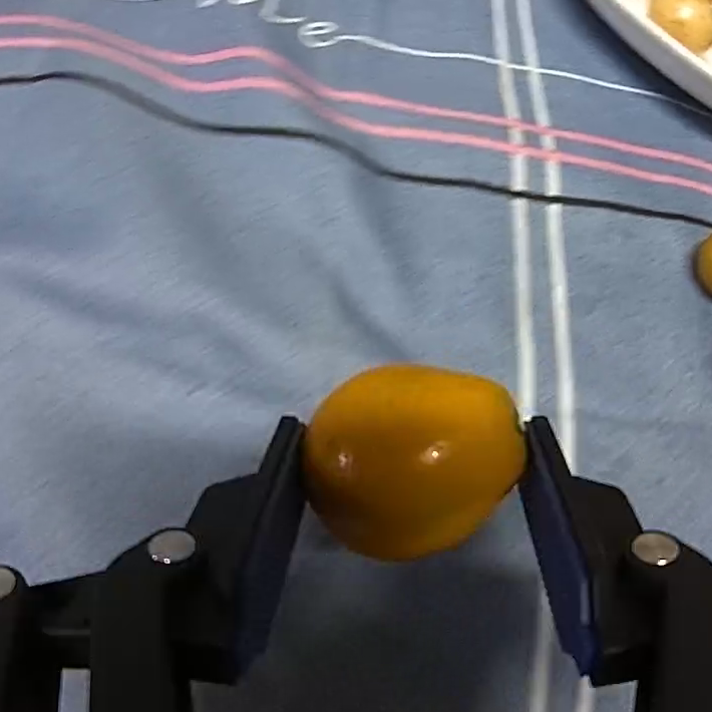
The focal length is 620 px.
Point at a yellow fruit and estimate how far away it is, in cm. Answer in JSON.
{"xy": [414, 462], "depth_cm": 10.2}
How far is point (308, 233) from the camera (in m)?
0.197
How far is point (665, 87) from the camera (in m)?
0.274
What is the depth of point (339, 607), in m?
0.142
